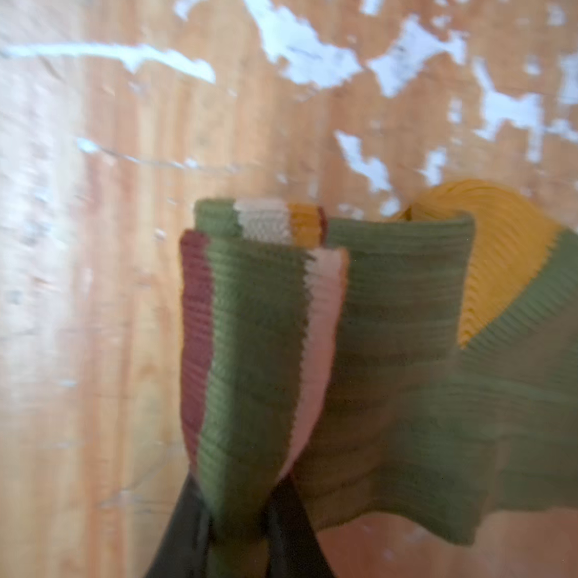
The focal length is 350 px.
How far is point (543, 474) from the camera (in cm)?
13.3
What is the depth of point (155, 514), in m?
0.11
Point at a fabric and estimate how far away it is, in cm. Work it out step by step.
Position in the image: (438, 360)
Endpoints: (447, 184), (474, 533)
Size in pixels = sqrt((474 - 447)^2 + (533 - 184)^2) = 350 px
Physical size: about 11.8 cm
Depth = focal length * physical size / size in pixels = 350 * 11.8 / 350 = 11.8 cm
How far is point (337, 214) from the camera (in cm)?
10.5
